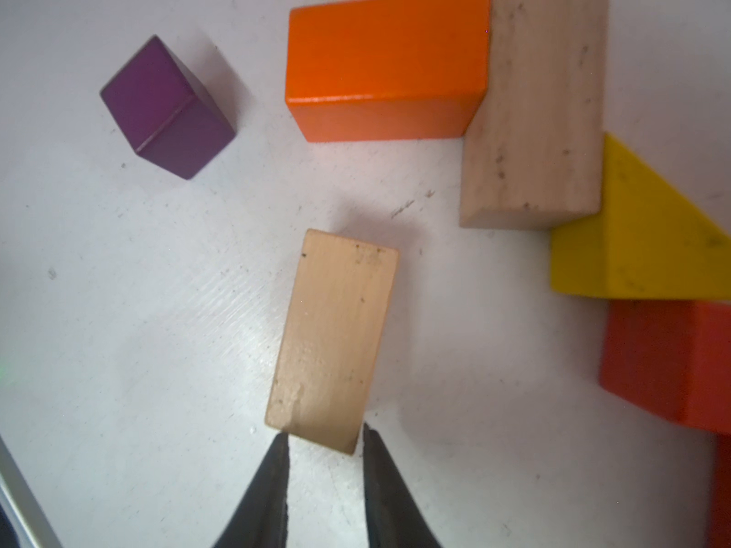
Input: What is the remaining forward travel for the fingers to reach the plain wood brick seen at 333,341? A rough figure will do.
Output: 0.01 m
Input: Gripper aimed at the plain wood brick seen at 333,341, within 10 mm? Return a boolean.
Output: false
